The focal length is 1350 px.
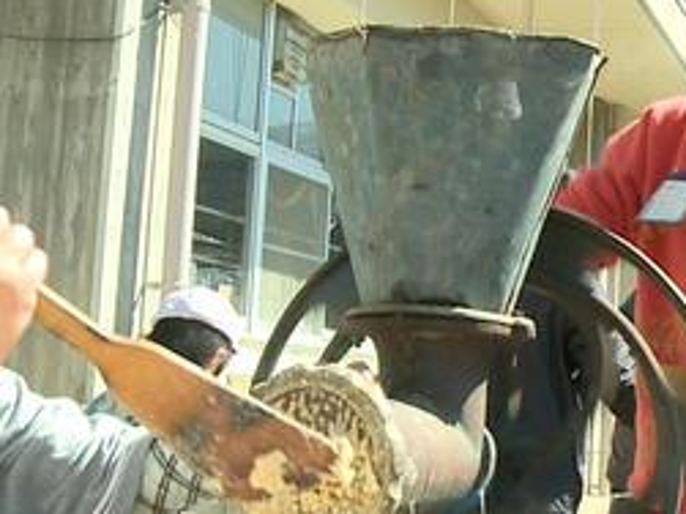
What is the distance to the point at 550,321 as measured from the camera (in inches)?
82.3

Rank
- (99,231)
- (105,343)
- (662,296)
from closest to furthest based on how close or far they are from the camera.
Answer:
(105,343) → (662,296) → (99,231)

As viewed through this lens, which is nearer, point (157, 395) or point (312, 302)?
point (157, 395)

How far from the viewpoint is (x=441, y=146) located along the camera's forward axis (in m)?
1.46

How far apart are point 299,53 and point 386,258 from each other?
16.3 feet

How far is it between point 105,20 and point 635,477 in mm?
3065

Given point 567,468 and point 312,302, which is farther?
point 567,468

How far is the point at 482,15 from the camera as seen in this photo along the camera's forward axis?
819 centimetres

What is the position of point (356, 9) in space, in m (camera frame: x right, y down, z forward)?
(0.07, -1.15, 6.35)

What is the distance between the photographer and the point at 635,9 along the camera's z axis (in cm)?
830

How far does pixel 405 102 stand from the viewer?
146 cm

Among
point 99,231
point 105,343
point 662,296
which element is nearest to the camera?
point 105,343

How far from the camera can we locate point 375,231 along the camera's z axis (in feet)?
4.93

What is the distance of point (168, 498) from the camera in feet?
5.56

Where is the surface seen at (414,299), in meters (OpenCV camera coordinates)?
(0.08, 0.05, 1.47)

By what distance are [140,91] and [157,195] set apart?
34 cm

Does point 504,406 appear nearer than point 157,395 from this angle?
No

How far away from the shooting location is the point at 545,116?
1480 mm

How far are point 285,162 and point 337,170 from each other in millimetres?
4827

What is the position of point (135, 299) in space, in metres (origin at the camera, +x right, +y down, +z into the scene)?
(-0.65, 0.14, 4.42)

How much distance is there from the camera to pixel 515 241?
1485 millimetres

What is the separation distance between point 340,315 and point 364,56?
382 millimetres

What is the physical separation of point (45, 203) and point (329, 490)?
3.25 metres
